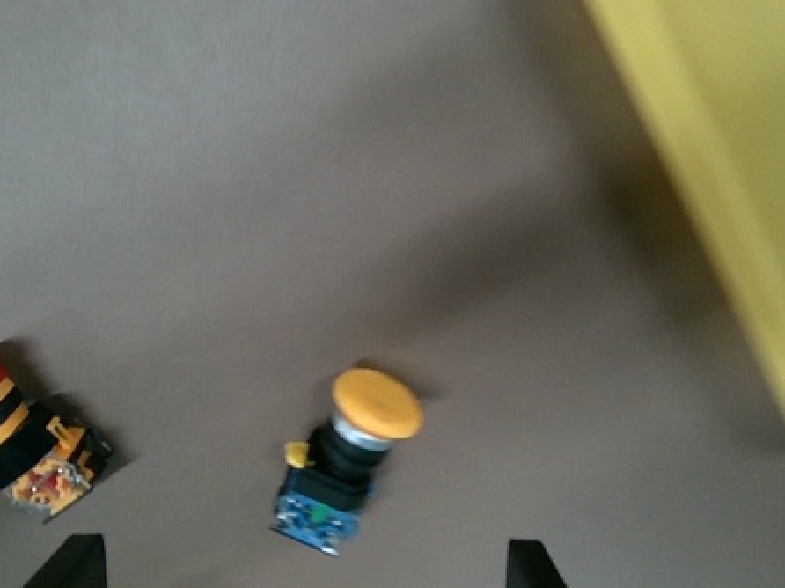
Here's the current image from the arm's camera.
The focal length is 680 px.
Where's the yellow button seen at [379, 404] relative to you, gripper frame, all three ways (centimetres)?
I'd say 2.0 centimeters right, 0.8 centimeters up and 11.0 centimeters forward.
How far is the yellow tray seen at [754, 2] beyond where the jaws currently end, along the gripper axis (centimetres)?
8.5 centimeters from the fingertips.
Which direction and how far sideways to align the fingertips with the yellow tray (centimetres)?
Just about 14.8 centimeters right.
